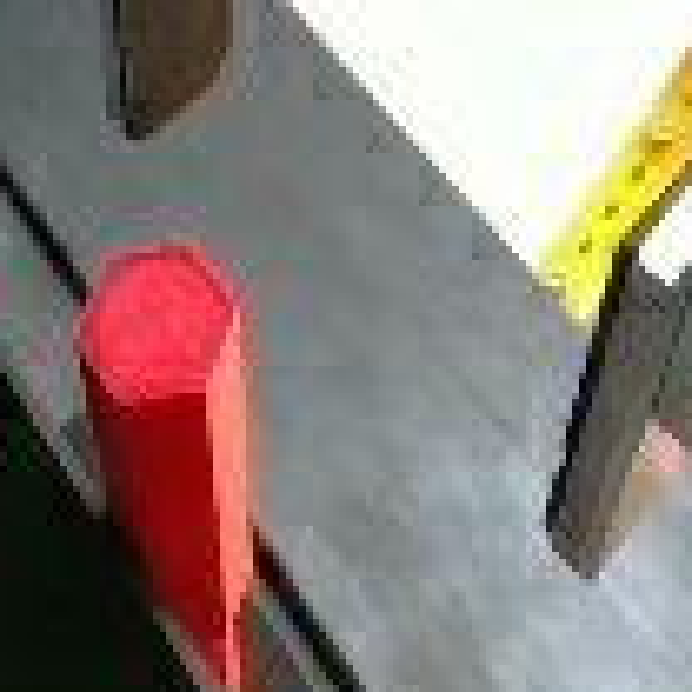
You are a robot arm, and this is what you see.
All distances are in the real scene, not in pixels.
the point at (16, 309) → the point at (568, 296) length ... 294 millimetres
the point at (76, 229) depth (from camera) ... 477 millimetres
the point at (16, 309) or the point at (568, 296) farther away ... The point at (568, 296)
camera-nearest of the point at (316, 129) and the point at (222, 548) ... The point at (222, 548)
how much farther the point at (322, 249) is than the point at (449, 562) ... 83 millimetres
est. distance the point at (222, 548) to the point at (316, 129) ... 399 millimetres
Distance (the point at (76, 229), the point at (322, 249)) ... 115 millimetres
